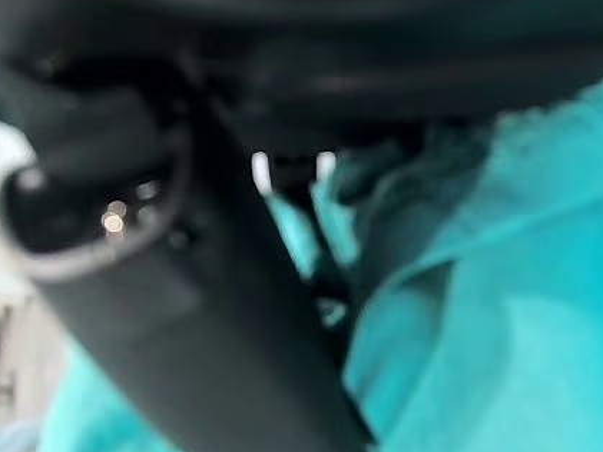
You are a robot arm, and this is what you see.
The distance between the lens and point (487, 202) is 9.1 centimetres.
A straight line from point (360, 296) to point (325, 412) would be 2.5 centimetres long.
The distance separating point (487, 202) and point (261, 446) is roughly 6.8 centimetres.
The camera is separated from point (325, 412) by 8.1 centimetres.
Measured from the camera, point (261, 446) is 7.9 centimetres away.
